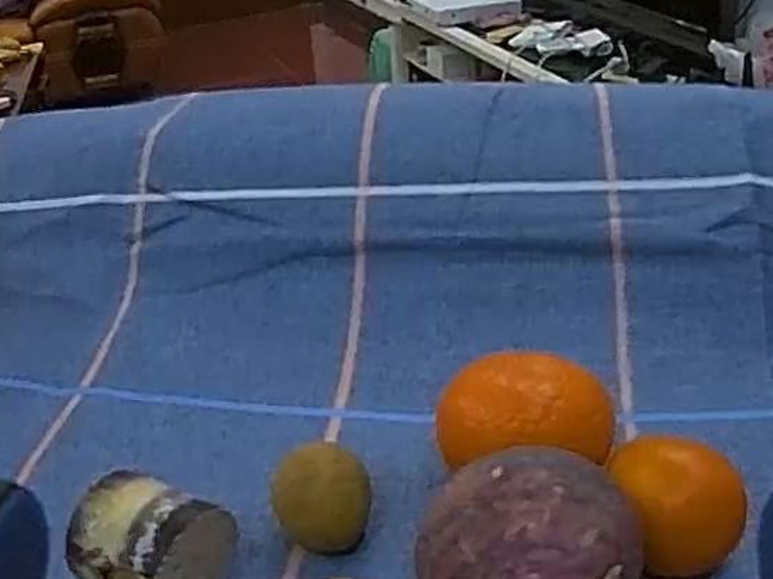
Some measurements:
Measured in real life, the narrower of the kiwi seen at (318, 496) and the purple round fruit seen at (530, 547) is the kiwi.
Moving the kiwi over to the purple round fruit seen at (530, 547) requires a horizontal shift in the frame to the right.
